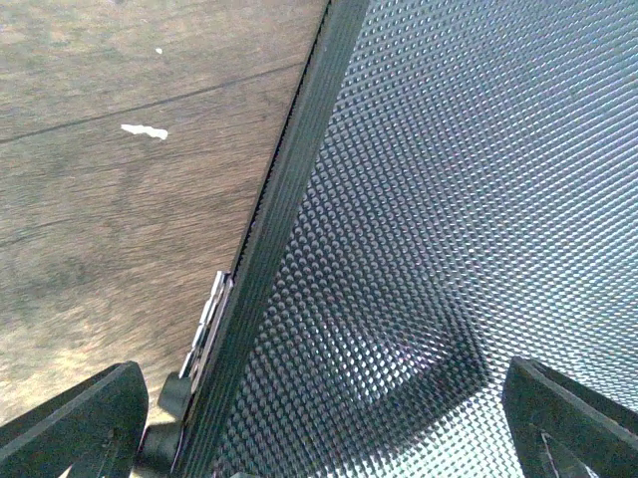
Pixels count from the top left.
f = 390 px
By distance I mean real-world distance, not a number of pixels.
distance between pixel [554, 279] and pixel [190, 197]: 13.0 cm
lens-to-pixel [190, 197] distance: 14.2 cm
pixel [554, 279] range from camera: 13.1 cm
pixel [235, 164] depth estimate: 14.6 cm
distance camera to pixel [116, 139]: 13.6 cm
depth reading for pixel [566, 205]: 13.7 cm
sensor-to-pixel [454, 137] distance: 12.8 cm
